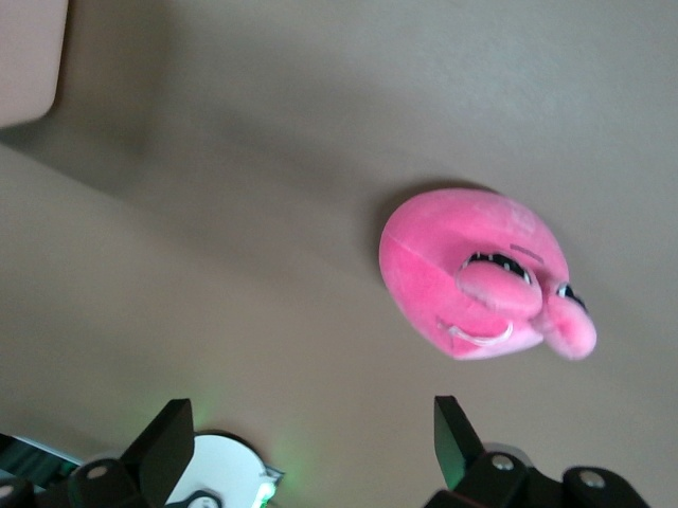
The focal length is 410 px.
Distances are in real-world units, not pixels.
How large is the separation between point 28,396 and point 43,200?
37.9 cm

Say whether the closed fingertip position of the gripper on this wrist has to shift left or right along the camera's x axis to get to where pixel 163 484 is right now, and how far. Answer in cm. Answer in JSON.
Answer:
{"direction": "left", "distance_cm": 4.4}

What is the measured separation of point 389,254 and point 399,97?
157 mm

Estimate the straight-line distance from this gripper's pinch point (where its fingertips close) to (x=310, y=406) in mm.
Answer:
460

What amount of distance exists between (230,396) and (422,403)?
281mm

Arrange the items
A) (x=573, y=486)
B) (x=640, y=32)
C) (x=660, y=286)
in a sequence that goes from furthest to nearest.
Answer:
(x=660, y=286) > (x=640, y=32) > (x=573, y=486)

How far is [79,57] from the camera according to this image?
0.436 m

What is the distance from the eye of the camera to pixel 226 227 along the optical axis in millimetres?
493

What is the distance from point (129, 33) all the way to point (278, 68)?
0.524 feet

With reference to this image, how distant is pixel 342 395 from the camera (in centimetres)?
57.5

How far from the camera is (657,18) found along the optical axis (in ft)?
1.141

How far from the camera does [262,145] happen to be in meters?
0.446

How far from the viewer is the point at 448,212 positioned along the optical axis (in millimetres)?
357

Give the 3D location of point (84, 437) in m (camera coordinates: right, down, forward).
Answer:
(-0.448, 0.318, 0.707)

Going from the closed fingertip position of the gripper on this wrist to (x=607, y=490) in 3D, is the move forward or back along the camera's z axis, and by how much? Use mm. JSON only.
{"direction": "back", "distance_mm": 72}

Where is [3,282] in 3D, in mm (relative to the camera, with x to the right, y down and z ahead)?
(-487, 38, 585)

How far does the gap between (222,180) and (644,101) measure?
16.89 inches

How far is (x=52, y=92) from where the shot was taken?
43.9 cm

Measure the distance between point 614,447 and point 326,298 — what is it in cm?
43.3

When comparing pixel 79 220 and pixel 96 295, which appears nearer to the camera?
pixel 79 220

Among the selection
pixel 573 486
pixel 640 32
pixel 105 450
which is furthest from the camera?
pixel 105 450

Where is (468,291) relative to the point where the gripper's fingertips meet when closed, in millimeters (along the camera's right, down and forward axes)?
(100, -35, 123)

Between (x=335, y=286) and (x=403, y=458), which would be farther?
(x=403, y=458)

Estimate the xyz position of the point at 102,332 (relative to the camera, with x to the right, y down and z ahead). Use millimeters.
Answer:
(-351, 113, 597)

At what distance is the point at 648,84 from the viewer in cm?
36.8

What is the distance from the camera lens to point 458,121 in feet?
1.330

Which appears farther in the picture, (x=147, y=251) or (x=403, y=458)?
(x=403, y=458)
